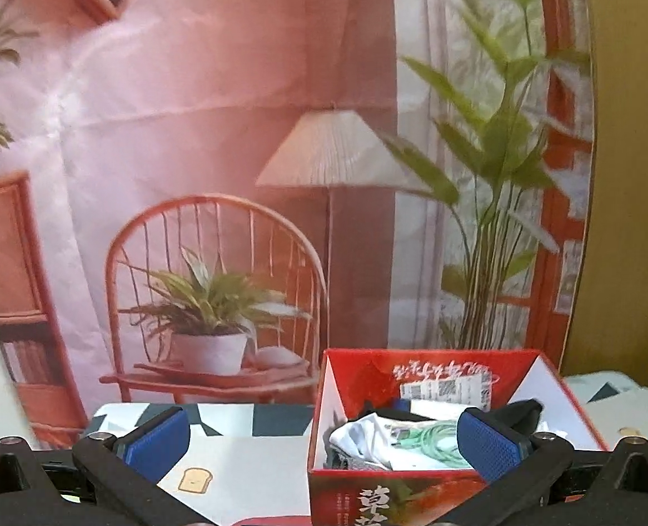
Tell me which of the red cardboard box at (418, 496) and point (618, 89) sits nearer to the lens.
The red cardboard box at (418, 496), by the look of it.

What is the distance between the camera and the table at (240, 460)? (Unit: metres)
It's roughly 0.497 metres from the lens.

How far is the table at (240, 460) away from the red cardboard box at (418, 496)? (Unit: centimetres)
Around 26.9 centimetres.

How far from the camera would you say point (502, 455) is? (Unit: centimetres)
That's 9.8 centimetres.

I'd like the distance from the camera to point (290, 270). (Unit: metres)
Estimated at 0.696 metres.

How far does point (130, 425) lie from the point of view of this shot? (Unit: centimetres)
56.1 centimetres.

